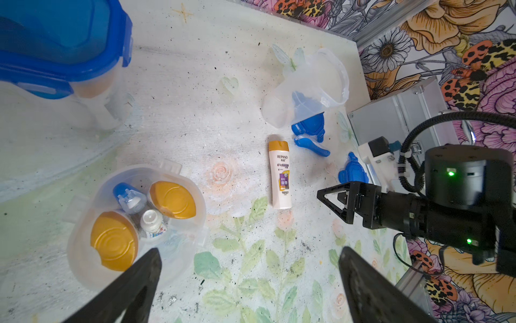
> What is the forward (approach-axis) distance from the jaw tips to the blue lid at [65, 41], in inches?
approximately 2.6 inches
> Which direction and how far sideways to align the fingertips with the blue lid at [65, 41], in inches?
left by 4.5 inches
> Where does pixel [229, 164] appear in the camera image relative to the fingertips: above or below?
above
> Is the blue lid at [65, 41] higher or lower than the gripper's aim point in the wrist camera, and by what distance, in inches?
up by 3.8 inches
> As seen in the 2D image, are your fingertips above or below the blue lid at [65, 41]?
below
